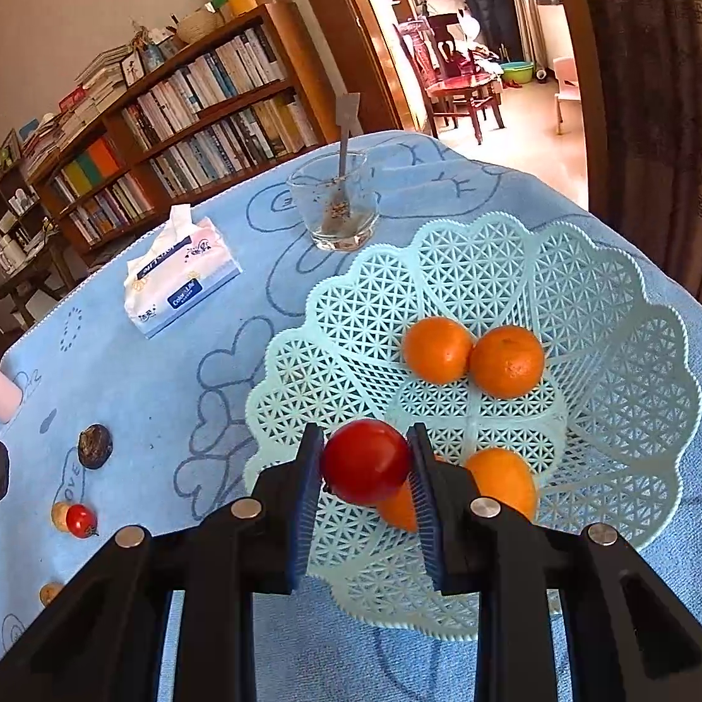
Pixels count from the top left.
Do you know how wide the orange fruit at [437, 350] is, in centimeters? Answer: about 3.7 cm
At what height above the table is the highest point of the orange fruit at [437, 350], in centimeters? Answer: about 3.6 cm
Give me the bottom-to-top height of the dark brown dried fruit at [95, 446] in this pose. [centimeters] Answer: about 2.1 cm
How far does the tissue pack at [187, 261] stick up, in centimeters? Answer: about 5.5 cm
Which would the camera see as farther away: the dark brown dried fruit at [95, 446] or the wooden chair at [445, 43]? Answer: the wooden chair
